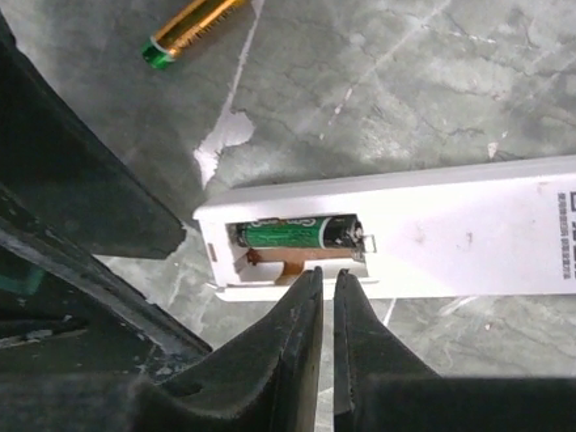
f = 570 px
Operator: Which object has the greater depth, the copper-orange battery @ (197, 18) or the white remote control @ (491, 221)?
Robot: The copper-orange battery.
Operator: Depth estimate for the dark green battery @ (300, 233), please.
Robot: About 0.177 m.
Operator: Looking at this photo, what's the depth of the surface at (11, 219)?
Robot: About 0.109 m.
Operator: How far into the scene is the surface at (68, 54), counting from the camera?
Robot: About 0.214 m.
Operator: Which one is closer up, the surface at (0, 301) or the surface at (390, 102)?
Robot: The surface at (0, 301).
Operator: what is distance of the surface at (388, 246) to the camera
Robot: About 0.166 m.
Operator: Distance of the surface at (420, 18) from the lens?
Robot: About 0.159 m.
